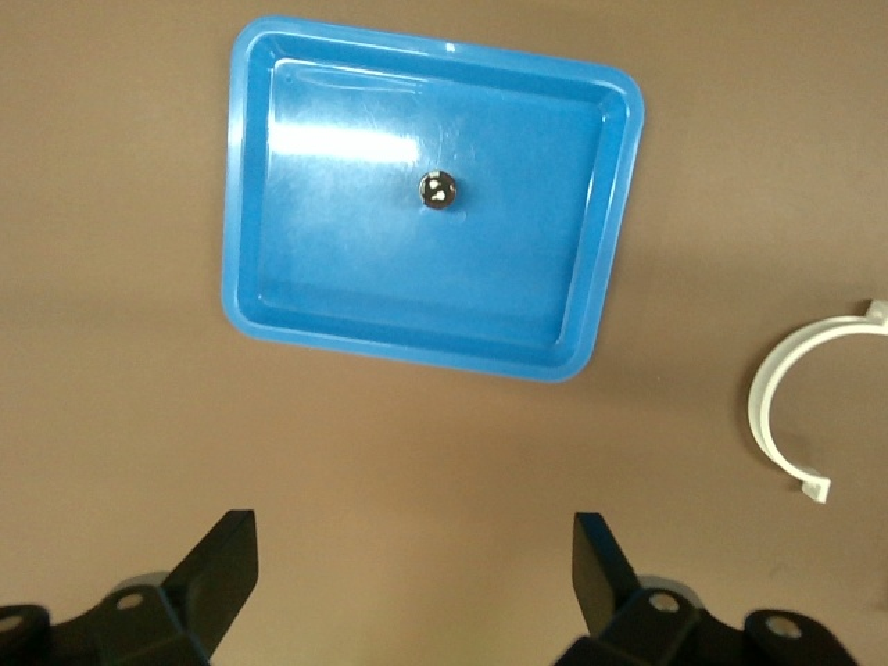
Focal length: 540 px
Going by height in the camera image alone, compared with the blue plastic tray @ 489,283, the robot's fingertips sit lower.
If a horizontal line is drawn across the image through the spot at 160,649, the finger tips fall above it.
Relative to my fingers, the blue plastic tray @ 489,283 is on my right.
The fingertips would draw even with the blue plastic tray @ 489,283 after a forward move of 34 centimeters.
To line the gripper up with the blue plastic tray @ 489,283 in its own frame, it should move 5 centimeters to the right and 8 centimeters up.
